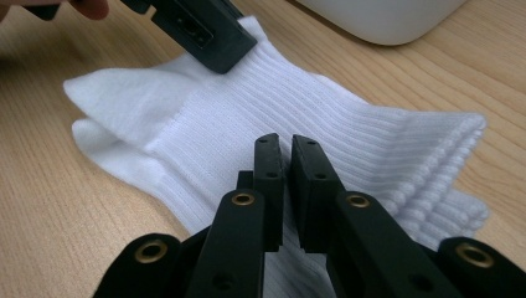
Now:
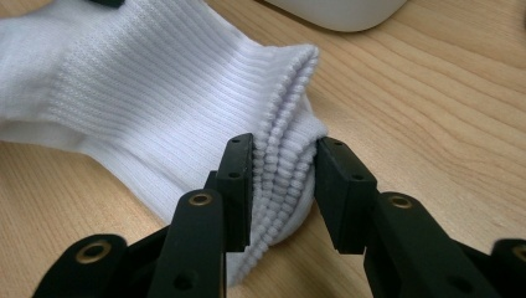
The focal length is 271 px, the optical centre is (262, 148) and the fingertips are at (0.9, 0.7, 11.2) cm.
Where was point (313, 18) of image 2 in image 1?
[348, 26]
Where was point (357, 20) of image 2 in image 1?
[393, 34]
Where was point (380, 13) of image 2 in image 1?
[415, 30]
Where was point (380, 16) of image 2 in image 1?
[414, 34]
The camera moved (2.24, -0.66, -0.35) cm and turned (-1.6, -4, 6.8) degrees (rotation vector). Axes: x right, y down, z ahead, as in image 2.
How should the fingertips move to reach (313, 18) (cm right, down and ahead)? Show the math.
Same point in image 1: (348, 26)
Lens distortion: small
Corrected for the turn = (348, 26) rotated by (1.6, 4, -6.8) degrees = (354, 3)
Shift in x = 354 - 313 = 41 px
Pixels from centre = 354 - 262 = 92 px
Depth = (focal length * move right - pixels from centre * move ahead) / shift = (271 * 2.24 - 92 * (-0.35)) / 41 = (607.04 - (-32.2)) / 41 = 639.24 / 41 = 15.6 cm
Right of the camera = (x - centre x) * depth / focal length = (313 - 262) * 15.6 / 271 = 2.9 cm
Down from the camera = (y - centre y) * depth / focal length = (18 - 148) * 15.6 / 271 = -7.5 cm
Offset = (right, down, depth) - fingertips = (2.9, -7.5, 15.6) - (0.9, 0.7, 11.2) = (2.0, -8.2, 4.4) cm
Between the fingers? no
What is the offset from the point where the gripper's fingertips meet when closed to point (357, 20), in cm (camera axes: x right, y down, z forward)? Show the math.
Same point in image 1: (393, 34)
Lens distortion: small
Corrected for the turn = (393, 34) rotated by (1.6, 4, -6.8) degrees = (403, 4)
Shift in x = 403 - 357 = 46 px
Pixels from centre = 403 - 262 = 141 px
Depth = (focal length * move right - pixels from centre * move ahead) / shift = (271 * 2.24 - 141 * (-0.35)) / 46 = (607.04 - (-49.35)) / 46 = 656.39 / 46 = 14.3 cm
Right of the camera = (x - centre x) * depth / focal length = (357 - 262) * 14.3 / 271 = 5.0 cm
Down from the camera = (y - centre y) * depth / focal length = (20 - 148) * 14.3 / 271 = -6.8 cm
Offset = (right, down, depth) - fingertips = (5.0, -6.8, 14.3) - (0.9, 0.7, 11.2) = (4.1, -7.5, 3.1) cm
Between the fingers? no
